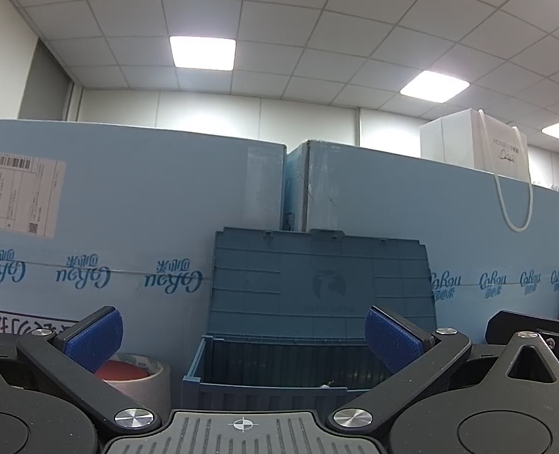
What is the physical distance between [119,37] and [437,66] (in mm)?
2867

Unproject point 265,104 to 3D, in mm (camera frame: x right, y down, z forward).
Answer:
(-142, -1383, 4079)

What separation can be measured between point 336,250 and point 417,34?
2.882 meters

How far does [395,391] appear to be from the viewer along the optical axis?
0.074 meters

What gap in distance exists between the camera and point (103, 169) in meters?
0.313

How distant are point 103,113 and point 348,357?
4.293m

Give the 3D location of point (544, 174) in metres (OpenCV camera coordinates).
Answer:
(4.005, -0.753, 4.543)

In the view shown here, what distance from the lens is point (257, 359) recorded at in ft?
0.927

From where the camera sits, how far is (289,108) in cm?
411.5

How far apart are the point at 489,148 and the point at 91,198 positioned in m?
0.469

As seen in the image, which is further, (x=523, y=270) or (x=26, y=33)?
(x=26, y=33)

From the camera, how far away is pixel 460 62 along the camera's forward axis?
9.293ft

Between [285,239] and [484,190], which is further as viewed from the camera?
[484,190]

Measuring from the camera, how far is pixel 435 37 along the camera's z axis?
2529 mm

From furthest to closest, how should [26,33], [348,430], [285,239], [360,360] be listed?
[26,33], [285,239], [360,360], [348,430]

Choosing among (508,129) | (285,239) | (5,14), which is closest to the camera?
(285,239)

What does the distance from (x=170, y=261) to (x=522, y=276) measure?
0.435 metres

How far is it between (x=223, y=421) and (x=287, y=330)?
0.771ft

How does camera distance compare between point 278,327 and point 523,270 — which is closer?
point 278,327

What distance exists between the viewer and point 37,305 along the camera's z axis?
28.9cm

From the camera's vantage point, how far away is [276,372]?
11.16 inches

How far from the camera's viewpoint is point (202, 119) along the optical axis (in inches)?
155.78

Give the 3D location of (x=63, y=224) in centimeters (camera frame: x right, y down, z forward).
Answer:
(-19.6, -0.2, 30.0)
